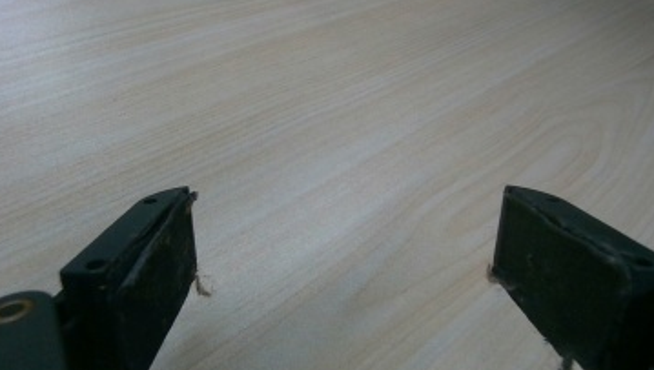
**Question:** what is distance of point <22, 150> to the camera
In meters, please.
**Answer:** 0.130 meters

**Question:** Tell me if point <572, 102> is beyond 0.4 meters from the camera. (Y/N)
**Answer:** N

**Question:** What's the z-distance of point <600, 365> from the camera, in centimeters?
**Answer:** 7.1 centimeters

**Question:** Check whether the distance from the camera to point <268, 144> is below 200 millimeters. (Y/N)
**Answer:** Y

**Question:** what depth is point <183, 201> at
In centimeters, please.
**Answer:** 8.6 centimeters

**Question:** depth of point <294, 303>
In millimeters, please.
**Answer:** 124 millimeters

